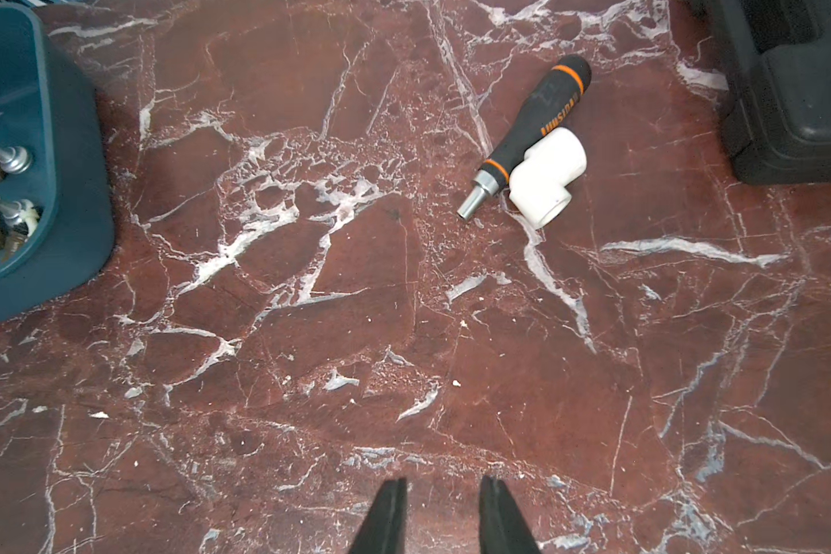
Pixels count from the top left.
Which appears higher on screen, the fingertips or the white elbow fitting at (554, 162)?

The white elbow fitting at (554, 162)

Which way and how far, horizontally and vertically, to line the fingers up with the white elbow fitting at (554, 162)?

8.2 cm to the right, 3.2 cm up

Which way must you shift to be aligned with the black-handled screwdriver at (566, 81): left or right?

Right

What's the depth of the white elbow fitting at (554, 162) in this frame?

About 28.2 cm

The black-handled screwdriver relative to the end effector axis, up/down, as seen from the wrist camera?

8.1 cm up

